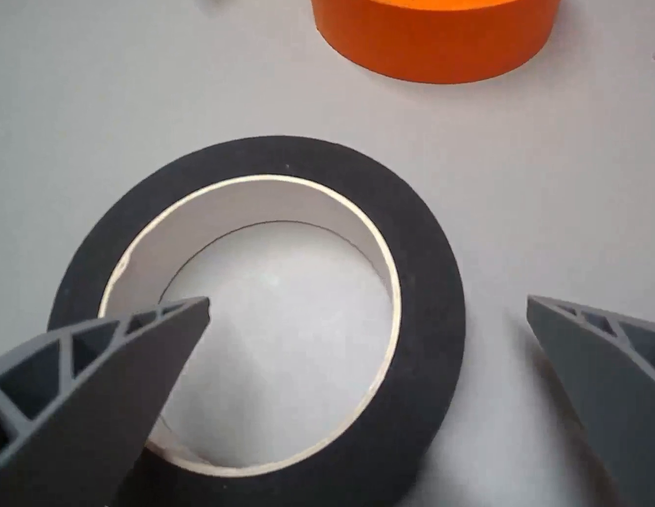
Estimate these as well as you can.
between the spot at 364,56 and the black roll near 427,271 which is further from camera spot at 364,56
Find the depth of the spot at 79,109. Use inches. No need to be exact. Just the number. 8
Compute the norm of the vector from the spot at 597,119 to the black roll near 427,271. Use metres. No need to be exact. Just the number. 0.10
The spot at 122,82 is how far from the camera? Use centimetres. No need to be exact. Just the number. 21
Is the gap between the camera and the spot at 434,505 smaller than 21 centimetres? yes
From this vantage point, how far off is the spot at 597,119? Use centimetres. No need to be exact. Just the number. 16
